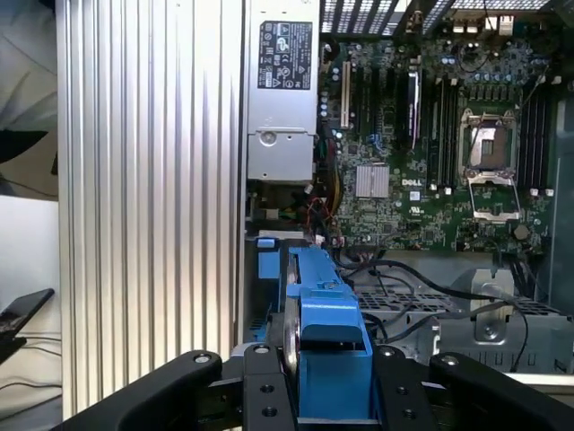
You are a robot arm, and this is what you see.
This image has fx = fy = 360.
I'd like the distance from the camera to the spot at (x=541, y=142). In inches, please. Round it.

19 inches

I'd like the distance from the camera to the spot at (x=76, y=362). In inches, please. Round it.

21 inches

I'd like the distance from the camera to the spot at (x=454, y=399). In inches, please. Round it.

4 inches

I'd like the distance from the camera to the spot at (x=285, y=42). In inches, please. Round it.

13 inches

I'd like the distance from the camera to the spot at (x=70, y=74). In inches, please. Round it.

20 inches

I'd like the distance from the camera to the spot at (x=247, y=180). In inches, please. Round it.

14 inches

